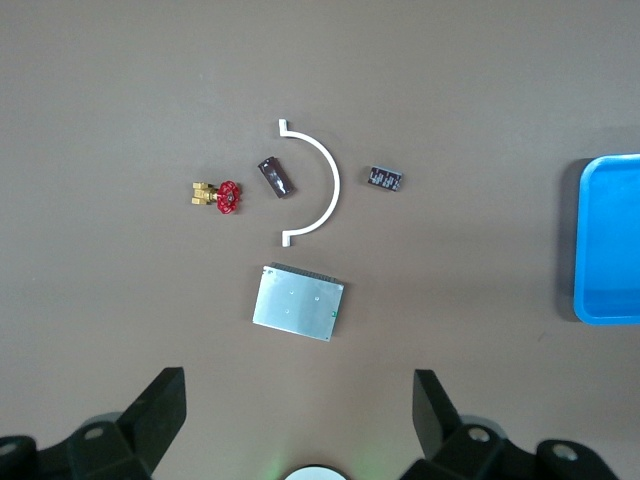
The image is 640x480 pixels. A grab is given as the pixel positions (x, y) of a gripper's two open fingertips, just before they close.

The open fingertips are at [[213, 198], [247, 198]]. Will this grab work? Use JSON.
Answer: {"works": true}

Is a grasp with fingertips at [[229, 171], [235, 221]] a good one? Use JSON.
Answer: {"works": true}

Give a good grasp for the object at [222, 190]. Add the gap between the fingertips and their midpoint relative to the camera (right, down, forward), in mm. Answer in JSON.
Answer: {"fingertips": [[226, 218], [234, 174]], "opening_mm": 72, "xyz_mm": [-148, -76, 621]}

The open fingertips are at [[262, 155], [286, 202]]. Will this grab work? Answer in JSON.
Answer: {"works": true}

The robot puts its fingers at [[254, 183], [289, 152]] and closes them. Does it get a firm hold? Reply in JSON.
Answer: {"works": true}

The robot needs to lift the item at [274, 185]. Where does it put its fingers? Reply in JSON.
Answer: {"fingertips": [[264, 185], [290, 169]]}

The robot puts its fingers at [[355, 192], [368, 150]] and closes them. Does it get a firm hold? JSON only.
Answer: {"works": false, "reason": "slips"}

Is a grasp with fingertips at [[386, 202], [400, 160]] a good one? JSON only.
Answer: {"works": true}

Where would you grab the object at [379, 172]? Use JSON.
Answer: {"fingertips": [[378, 193], [388, 163]]}

